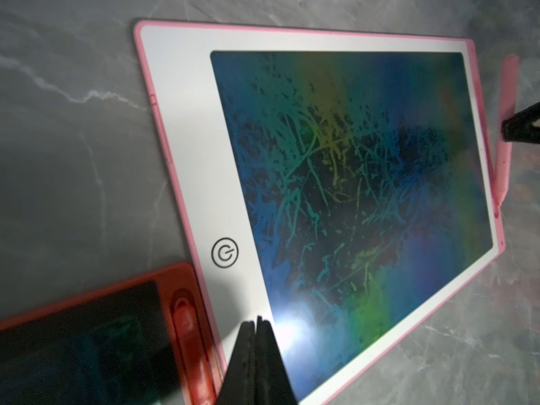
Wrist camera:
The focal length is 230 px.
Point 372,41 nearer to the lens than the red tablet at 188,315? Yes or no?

no

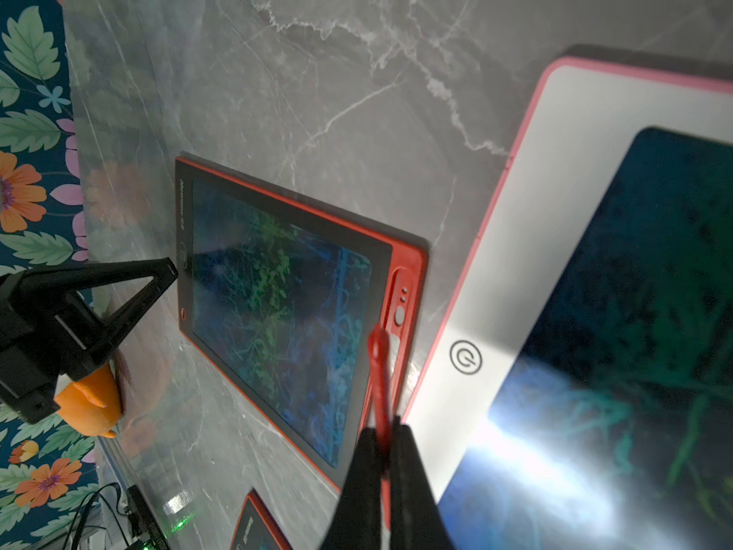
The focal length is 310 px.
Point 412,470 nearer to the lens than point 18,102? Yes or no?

yes

